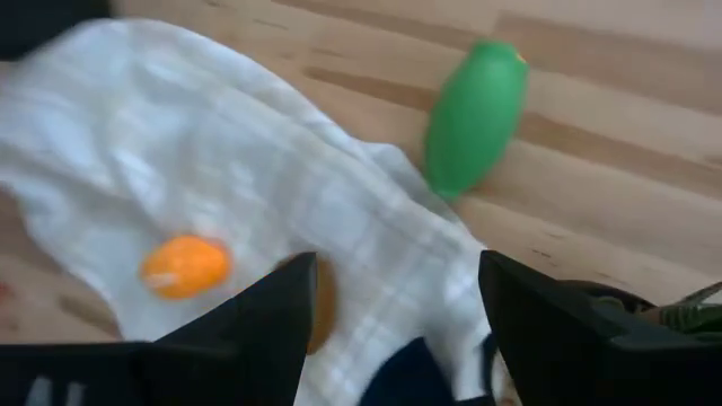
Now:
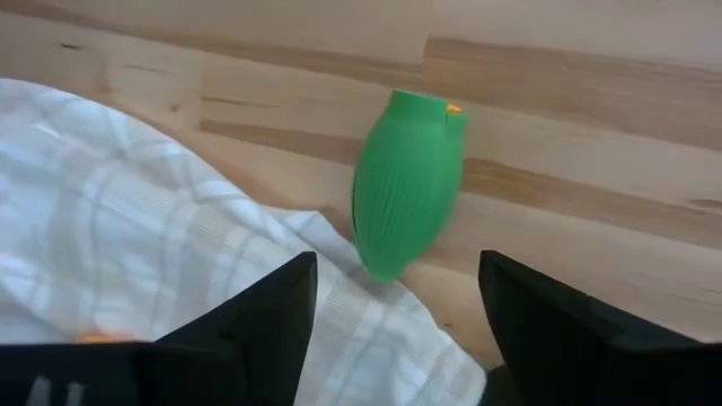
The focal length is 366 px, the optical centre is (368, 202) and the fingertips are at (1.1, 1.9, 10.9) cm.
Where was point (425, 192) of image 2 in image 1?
[490, 123]
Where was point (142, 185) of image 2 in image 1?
[258, 107]
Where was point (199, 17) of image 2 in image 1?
out of view
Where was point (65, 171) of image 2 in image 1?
[201, 92]
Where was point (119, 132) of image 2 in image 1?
[241, 70]
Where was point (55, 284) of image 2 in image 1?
[167, 187]
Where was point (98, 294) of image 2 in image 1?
[200, 197]
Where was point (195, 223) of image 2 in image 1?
[298, 139]
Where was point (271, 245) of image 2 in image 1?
[356, 163]
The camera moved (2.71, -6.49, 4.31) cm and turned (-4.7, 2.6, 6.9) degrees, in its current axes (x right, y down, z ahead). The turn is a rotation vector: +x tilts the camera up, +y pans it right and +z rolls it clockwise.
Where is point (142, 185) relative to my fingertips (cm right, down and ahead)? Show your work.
In image 1: (258, 107)
Lens distortion: small
With the camera's turn undone = (258, 107) rotated by (4.7, -2.6, -6.9) degrees = (224, 88)
Shift in y = 88 - 185 = -97 px
Pixels from centre = 88 - 202 = -114 px
Depth = (focal length * move down - pixels from centre * move ahead) / shift = (366 * (-6.49) - (-114) * 4.31) / (-97) = (-2375.34 - (-491.34)) / (-97) = -1884 / (-97) = 19.4 cm
Right of the camera: about -12.1 cm
Down from the camera: about -0.9 cm
Offset = (right, down, depth) - fingertips = (-12.1, -0.9, 19.4) - (1.1, 1.9, 10.9) = (-13.2, -2.8, 8.5) cm
Is that point where the fingertips would close? no
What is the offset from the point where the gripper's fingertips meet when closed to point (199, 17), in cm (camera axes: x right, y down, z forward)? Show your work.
In image 1: out of view, so can't triangulate
Estimated depth: about 19.6 cm
Right of the camera: about -9.2 cm
Down from the camera: about -10.1 cm
Offset = (right, down, depth) - fingertips = (-9.2, -10.1, 19.6) - (1.1, 1.9, 10.9) = (-10.3, -12.0, 8.7) cm
Is that point where the fingertips would close? no
